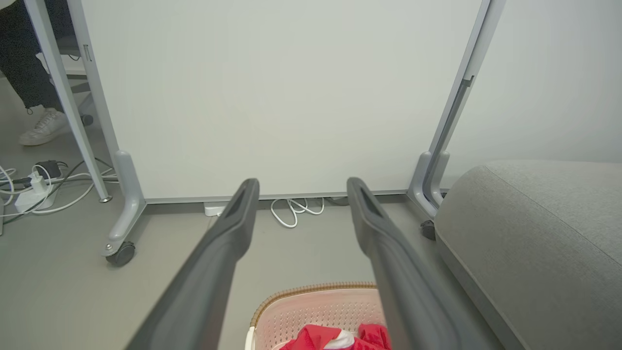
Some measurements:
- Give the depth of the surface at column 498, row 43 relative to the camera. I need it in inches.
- 26.7 in
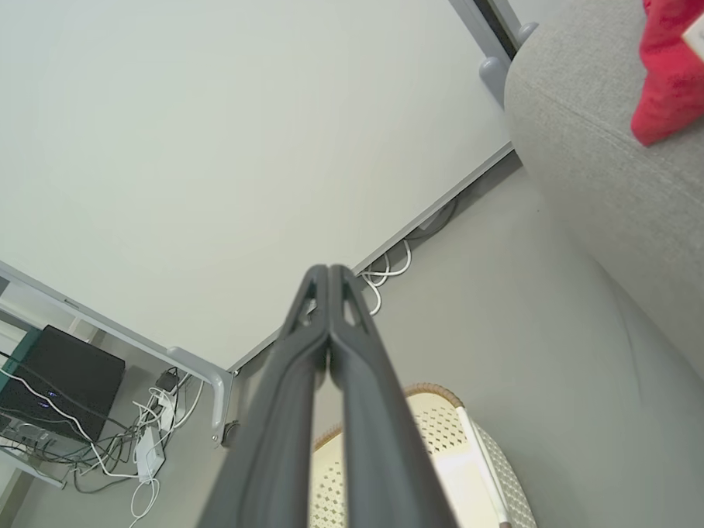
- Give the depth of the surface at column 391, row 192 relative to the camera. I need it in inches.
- 31.2 in
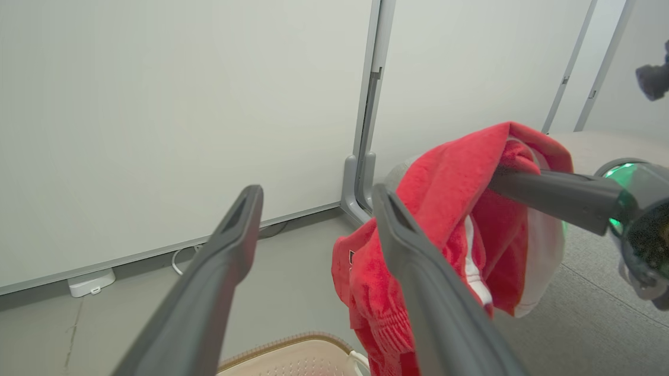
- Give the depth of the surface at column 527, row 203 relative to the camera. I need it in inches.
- 6.1 in
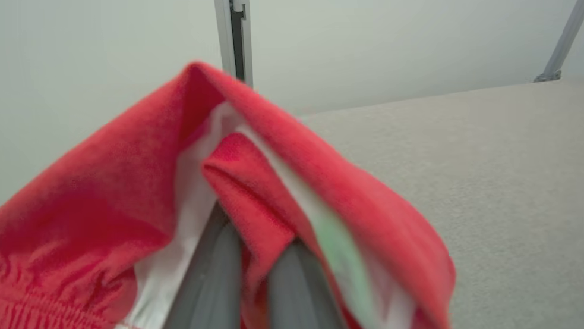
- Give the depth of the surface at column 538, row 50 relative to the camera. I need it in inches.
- 39.0 in
